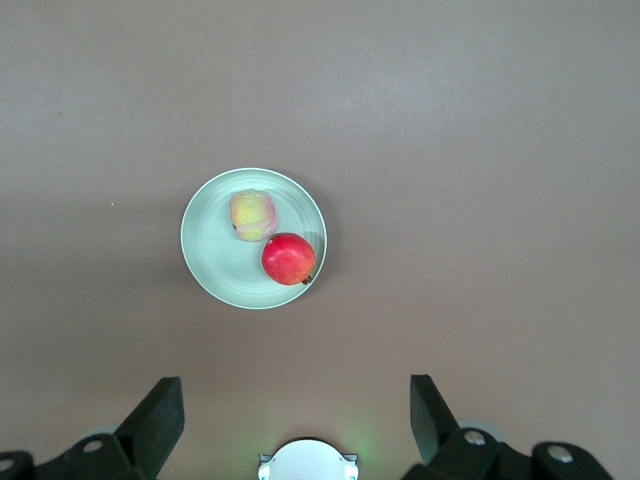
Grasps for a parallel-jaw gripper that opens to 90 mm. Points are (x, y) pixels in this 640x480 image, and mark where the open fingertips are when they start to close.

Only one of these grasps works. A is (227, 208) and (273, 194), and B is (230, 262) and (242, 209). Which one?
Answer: A

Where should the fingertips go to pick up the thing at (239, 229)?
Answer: [[229, 222], [280, 209]]

